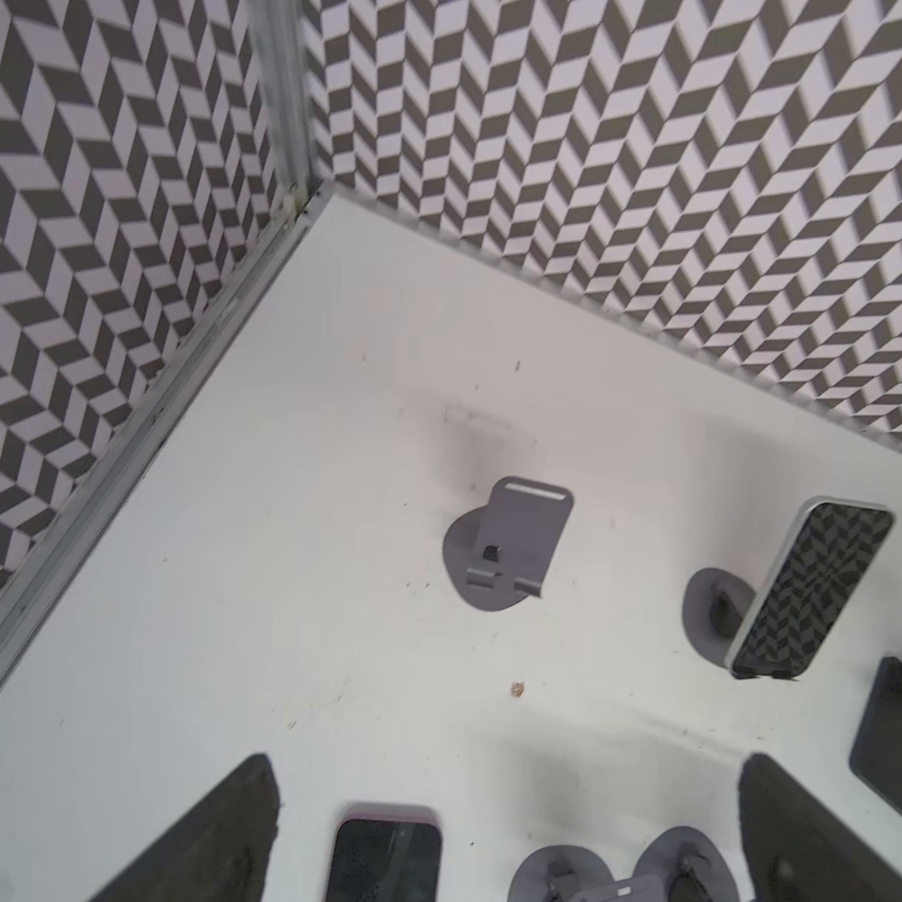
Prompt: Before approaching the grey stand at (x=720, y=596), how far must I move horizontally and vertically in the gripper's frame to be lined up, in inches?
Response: Right by 8.3 inches and down by 8.0 inches

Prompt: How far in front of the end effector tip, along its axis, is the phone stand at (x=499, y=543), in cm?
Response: Roughly 26.5 centimetres

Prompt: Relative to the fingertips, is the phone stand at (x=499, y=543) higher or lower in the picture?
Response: Higher

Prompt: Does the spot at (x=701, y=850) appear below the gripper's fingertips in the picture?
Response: Yes

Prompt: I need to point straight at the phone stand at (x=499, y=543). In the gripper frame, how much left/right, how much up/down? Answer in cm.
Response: Right by 1.1 centimetres and down by 12.6 centimetres

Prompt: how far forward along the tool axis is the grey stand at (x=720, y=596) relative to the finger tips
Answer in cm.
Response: Roughly 30.4 centimetres

